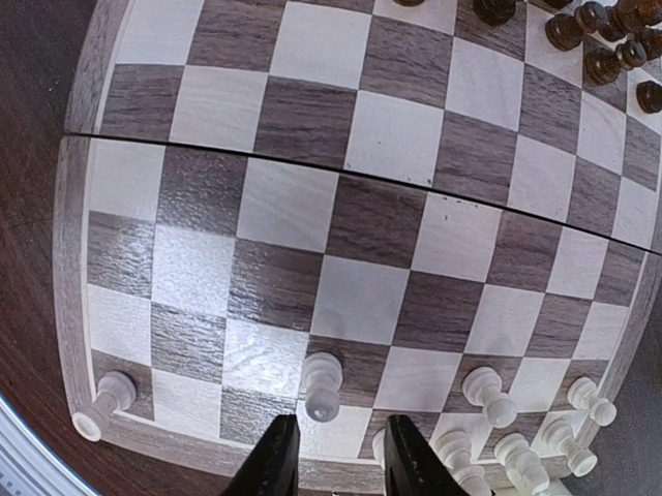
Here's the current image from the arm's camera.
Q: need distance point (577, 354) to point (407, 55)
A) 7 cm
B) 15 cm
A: B
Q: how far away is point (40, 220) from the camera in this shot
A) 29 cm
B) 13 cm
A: B
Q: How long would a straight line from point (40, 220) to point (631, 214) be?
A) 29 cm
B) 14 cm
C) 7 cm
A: A
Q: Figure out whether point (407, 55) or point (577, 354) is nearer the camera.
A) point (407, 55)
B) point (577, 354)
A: A
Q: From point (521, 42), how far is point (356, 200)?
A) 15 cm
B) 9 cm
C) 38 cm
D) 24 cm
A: B
